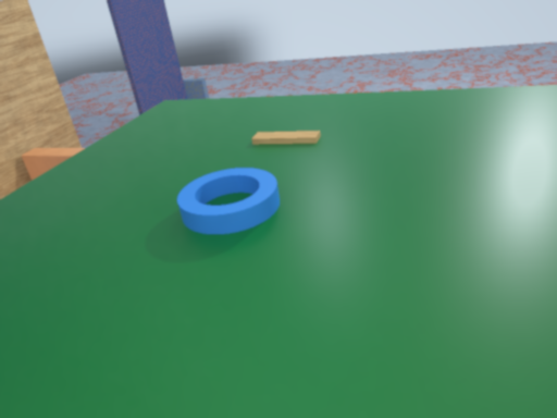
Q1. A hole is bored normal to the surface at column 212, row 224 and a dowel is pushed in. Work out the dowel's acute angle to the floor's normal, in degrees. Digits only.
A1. 90

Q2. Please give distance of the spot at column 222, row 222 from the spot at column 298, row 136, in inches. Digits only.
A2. 10.1

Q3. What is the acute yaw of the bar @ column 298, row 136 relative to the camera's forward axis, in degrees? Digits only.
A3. 68

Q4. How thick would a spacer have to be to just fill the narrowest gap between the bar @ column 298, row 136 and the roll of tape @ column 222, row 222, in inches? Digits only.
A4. 5.4

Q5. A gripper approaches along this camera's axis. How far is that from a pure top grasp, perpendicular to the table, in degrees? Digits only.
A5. 61

